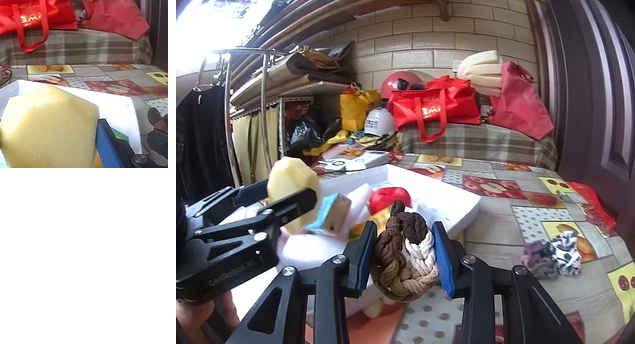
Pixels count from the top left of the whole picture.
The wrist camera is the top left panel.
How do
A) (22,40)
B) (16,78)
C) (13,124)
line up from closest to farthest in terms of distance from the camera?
(13,124), (16,78), (22,40)

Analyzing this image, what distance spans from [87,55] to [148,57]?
320mm

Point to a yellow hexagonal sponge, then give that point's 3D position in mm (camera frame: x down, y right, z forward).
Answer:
(47,137), at (30, -19, 99)

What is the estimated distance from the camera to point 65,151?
0.334 feet

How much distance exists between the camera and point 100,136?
0.355ft

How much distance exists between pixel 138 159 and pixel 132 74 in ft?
1.940

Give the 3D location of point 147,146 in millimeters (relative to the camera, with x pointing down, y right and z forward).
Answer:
(102, 107, 282)

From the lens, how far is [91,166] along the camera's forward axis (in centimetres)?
11.2

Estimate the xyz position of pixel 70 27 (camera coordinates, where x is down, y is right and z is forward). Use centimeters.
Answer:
(-24.7, -5.7, 79.6)

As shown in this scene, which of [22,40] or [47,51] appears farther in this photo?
[47,51]

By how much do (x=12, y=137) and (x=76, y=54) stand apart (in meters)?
0.729

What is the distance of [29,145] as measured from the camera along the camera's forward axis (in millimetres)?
95

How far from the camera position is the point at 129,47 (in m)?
0.830

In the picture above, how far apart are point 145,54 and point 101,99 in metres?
0.598

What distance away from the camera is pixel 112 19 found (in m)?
0.791

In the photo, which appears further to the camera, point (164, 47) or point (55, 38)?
point (164, 47)

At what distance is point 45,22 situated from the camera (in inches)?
26.73

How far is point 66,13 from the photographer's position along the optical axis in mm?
755
